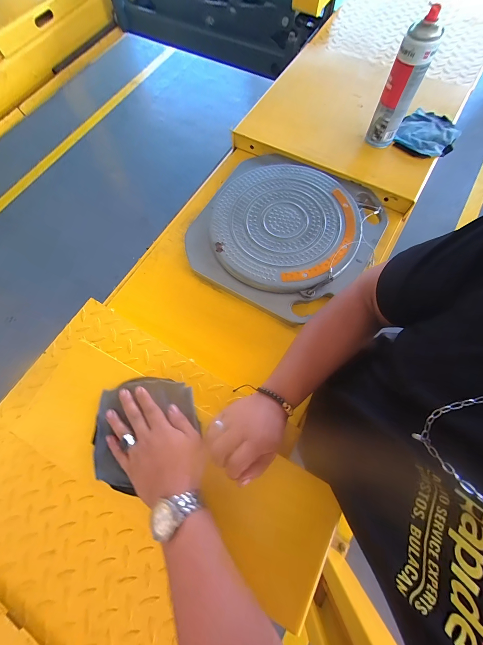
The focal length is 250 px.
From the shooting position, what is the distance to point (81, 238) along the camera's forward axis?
2.15 m

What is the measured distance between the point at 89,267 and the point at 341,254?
2.30 meters

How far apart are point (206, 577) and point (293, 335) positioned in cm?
38.6

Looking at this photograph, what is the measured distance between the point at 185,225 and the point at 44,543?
25.87 inches

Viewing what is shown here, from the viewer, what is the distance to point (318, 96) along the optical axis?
723mm

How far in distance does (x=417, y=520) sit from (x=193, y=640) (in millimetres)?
244

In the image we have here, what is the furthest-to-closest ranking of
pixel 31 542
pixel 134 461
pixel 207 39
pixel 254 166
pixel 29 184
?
pixel 29 184 > pixel 207 39 > pixel 254 166 > pixel 31 542 > pixel 134 461

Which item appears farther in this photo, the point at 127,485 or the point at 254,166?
the point at 254,166

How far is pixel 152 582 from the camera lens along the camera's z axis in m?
0.37

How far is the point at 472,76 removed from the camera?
26.01 inches

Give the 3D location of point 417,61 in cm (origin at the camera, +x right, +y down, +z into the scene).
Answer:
(32.0, -47.3, 45.5)

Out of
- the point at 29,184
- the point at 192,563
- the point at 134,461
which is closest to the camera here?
the point at 192,563

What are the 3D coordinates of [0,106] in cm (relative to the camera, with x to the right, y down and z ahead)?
(-89.3, -79.9, 93.3)

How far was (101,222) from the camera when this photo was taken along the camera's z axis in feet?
7.22

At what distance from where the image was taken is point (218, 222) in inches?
22.24

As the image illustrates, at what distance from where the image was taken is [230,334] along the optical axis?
538 millimetres

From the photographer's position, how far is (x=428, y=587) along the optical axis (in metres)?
0.17

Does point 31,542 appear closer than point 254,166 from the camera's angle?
Yes

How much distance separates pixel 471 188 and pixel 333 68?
1914 millimetres

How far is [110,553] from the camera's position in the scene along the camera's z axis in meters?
0.38

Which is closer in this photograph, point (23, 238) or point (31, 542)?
point (31, 542)

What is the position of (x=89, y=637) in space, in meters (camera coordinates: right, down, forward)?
(-0.211, 0.438, 0.349)

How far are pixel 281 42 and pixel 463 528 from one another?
1279 mm
